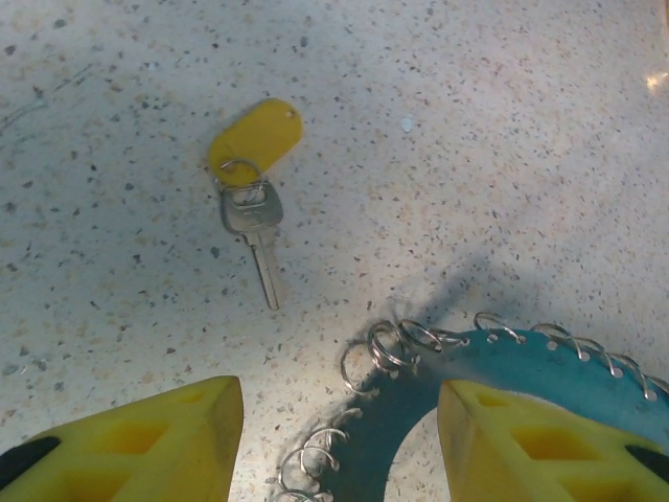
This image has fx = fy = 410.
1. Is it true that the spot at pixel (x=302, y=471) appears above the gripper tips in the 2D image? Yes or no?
No.
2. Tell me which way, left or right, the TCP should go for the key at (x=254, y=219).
left
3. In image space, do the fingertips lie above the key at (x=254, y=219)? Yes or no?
No.
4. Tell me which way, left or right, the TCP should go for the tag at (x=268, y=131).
left
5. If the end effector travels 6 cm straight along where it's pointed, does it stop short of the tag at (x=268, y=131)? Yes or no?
Yes.
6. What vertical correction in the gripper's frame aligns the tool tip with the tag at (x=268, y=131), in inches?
up: 1.6
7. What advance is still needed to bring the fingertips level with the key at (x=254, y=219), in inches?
3.4
